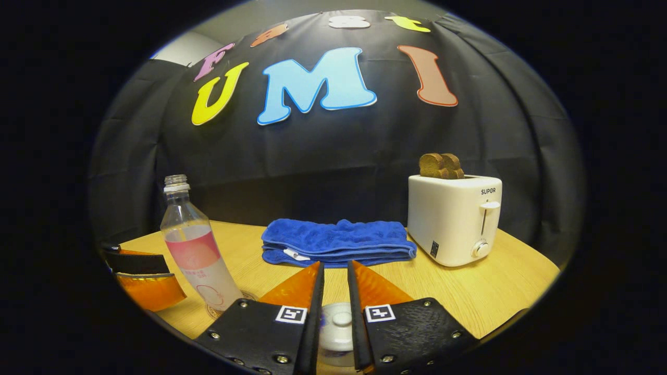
Need depth of the spot at <406, 244> from the camera. Roughly is fine. 0.27 metres.
What distance is the spot at <256, 138> from the camera at? Roughly is fine. 0.44 metres.
Tell me the distance from the viewpoint to the spot at <291, 302>. Roughly is fine. 0.08 metres.
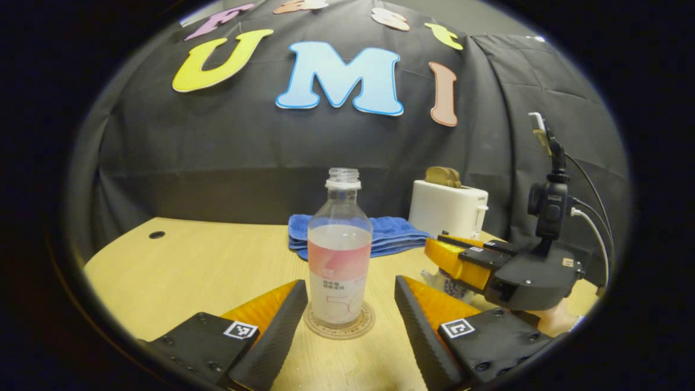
Need depth of the spot at <306, 147> from the camera. Roughly is fine. 0.49 metres.
What distance is the spot at <246, 293> from the camera at? Roughly is fine. 0.23 metres.
Tell me the distance from the viewpoint to the spot at <319, 97>. Roughly is fine. 0.47 metres.
